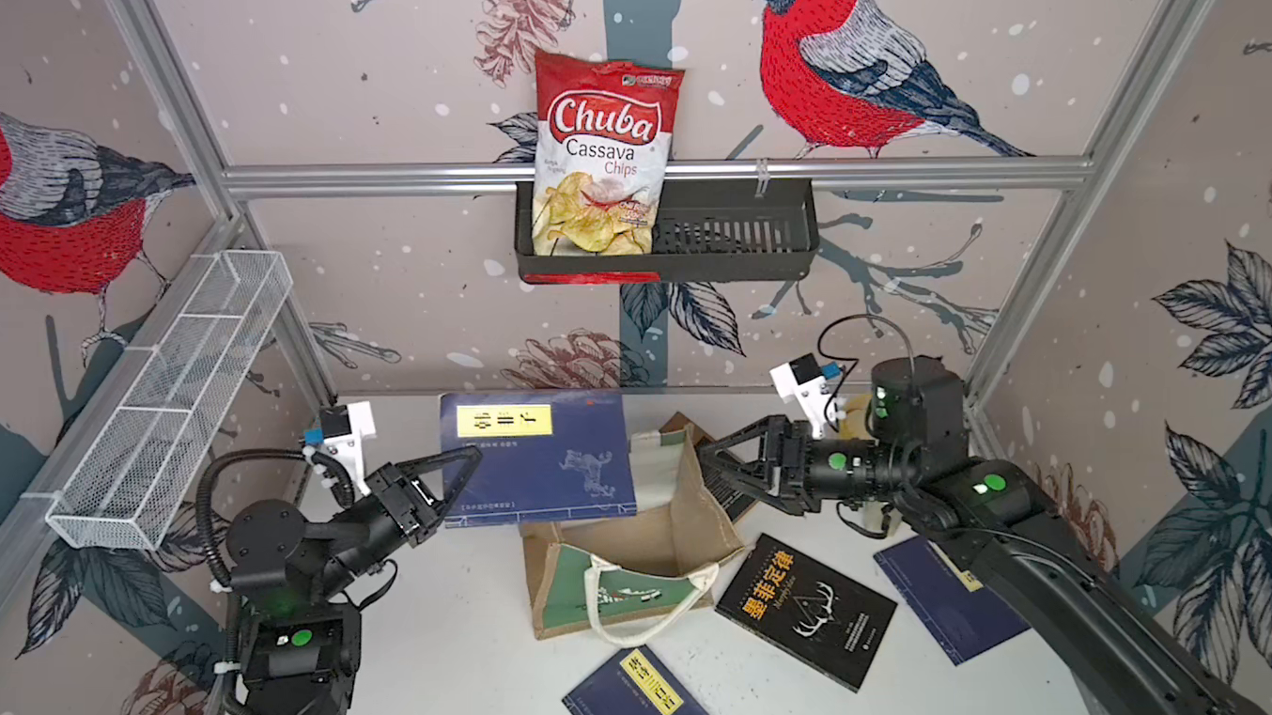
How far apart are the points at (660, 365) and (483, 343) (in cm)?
32.2
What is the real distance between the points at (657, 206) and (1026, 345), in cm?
69.1
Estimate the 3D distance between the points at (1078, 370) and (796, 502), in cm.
64.4
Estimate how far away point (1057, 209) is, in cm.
99.8
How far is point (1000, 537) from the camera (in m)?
0.50
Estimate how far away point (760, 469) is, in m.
0.60
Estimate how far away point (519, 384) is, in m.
1.27
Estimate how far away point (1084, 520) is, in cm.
99.4
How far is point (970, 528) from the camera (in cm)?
50.7
